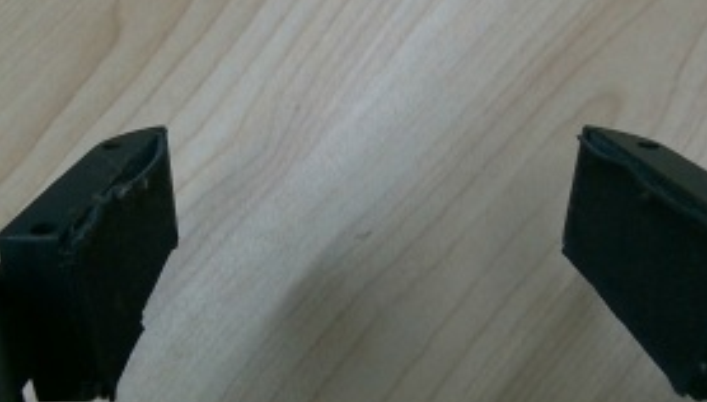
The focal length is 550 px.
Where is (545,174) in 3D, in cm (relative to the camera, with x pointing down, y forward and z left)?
(-0.6, 12.1, -4.1)

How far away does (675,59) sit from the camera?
0.123 meters

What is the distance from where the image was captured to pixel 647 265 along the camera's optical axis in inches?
3.21

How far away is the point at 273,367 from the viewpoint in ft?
0.391

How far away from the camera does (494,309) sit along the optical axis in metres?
0.114

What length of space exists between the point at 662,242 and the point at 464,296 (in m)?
0.045

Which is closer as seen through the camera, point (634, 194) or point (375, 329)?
point (634, 194)

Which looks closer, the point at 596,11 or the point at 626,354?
the point at 626,354

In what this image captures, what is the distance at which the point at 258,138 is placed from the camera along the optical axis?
0.138 metres

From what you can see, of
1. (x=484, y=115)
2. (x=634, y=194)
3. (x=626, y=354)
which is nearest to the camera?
(x=634, y=194)

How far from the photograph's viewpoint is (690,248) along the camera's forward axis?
0.240 ft

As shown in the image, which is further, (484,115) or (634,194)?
(484,115)

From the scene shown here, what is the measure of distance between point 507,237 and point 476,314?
1.7 cm

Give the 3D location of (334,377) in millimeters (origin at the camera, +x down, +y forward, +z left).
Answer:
(37, 116, 4)

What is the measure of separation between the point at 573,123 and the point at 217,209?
0.278 feet

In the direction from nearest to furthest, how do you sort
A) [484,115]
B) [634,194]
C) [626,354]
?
[634,194], [626,354], [484,115]

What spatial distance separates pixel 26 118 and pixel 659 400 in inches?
6.71

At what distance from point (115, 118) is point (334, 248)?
7.4 cm

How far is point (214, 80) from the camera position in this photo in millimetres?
146

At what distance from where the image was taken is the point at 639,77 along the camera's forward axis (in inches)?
4.85

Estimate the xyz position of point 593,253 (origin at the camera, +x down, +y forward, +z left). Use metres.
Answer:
(0.009, 0.093, -0.040)

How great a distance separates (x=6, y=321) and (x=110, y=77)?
10.5 centimetres

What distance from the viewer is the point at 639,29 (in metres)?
0.127
